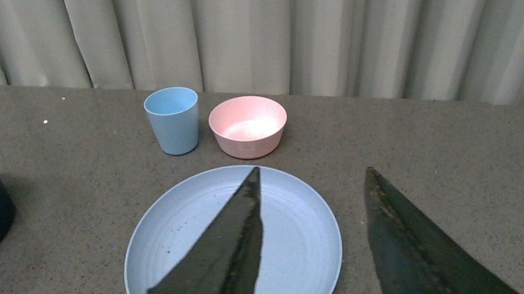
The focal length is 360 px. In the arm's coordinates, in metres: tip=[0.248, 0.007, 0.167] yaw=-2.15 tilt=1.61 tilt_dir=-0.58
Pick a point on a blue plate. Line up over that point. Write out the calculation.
Blue plate: pixel (300, 265)
Going straight down, the gripper lands: below the image
Gap right in the image ≈ 0.010 m
Gap up in the image ≈ 0.168 m
Image right, in the arm's axes = (cos(yaw), sin(yaw)) = (cos(-2.15), sin(-2.15)) = (-0.547, -0.837)
Image up, in the arm's axes = (-sin(yaw), cos(yaw)) = (0.837, -0.547)
Move = gap right × image right + gap up × image up = 0.010 × (-0.547, -0.837) + 0.168 × (0.837, -0.547) = (0.135, -0.100) m
New position = tip + move = (0.248, 0.007) + (0.135, -0.100) = (0.383, -0.093) m
Length of the move = √(0.135² + (-0.100)²) = 0.168 m
Lined up before the move (within 0.02 m)? 0.168 ≥ 0.02, so no
